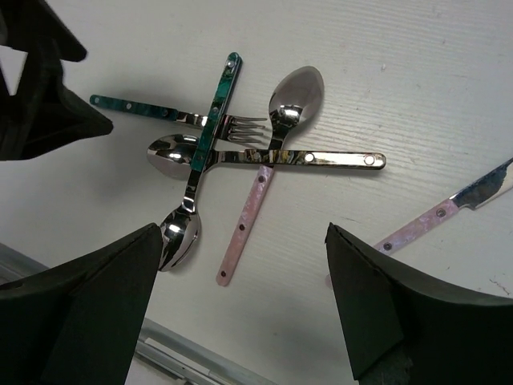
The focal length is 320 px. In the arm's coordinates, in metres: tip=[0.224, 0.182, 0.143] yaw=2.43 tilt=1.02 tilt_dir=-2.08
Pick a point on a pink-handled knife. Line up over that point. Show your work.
Pink-handled knife: at (490, 186)
Where the gripper would land: (296, 231)
Error right in the picture ≈ 0.145 m
Error up in the picture ≈ 0.034 m
Picture right, in the arm's axes = (cos(yaw), sin(yaw)) = (cos(2.43), sin(2.43)) = (-0.757, 0.653)
Picture up, in the arm's axes = (-sin(yaw), cos(yaw)) = (-0.653, -0.757)
Move = error right × picture right + error up × picture up = 0.145 × (-0.757, 0.653) + 0.034 × (-0.653, -0.757) = (-0.132, 0.069) m
Goal = tip + move = (0.224, 0.182) + (-0.132, 0.069) = (0.092, 0.251) m
Distance to move = √((-0.132)² + 0.069²) = 0.149 m
Lined up before the move (within 0.02 m)? 0.149 ≥ 0.02, so no
